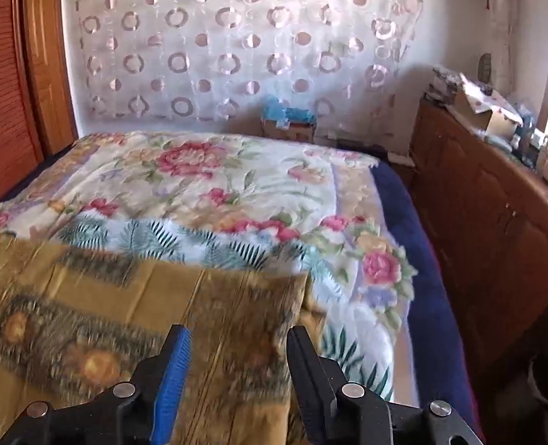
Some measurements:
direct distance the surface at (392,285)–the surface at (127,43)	79 inches.
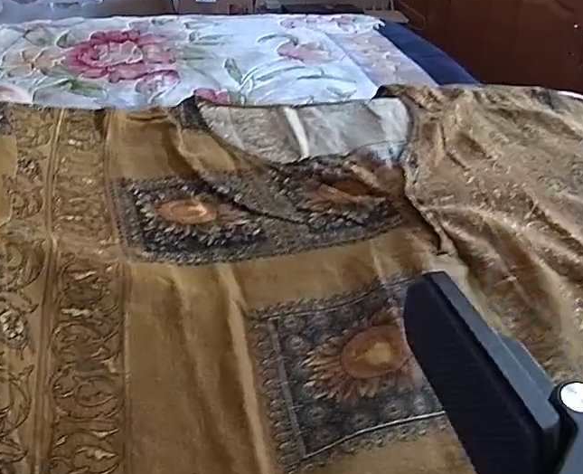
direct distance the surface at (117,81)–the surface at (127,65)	3 inches.
